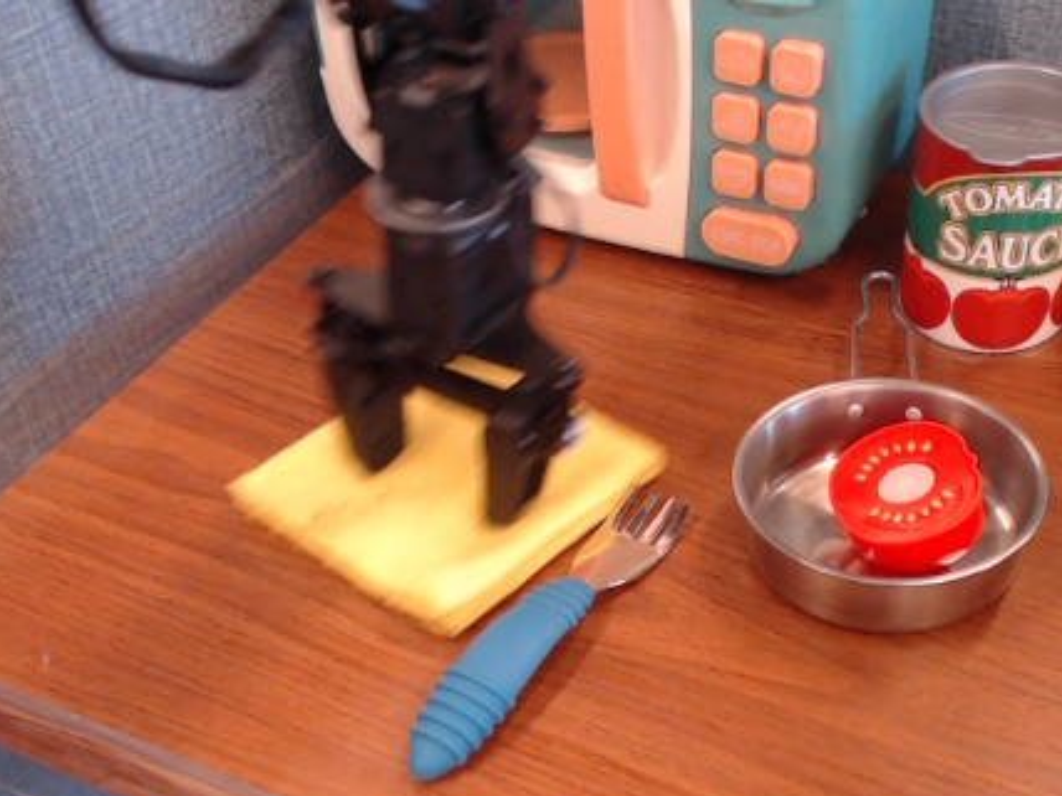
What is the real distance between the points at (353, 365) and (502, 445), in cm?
5.9
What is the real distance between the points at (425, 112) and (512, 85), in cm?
2.7
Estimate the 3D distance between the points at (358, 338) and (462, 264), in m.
0.064
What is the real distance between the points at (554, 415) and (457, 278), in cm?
5.2
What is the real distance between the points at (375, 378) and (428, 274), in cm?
6.4
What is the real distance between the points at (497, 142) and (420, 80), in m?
0.027
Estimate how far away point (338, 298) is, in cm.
48.4
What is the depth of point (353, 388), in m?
0.497
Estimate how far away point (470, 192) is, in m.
0.433
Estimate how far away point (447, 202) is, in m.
0.436
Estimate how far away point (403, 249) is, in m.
0.452
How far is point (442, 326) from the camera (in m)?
0.463
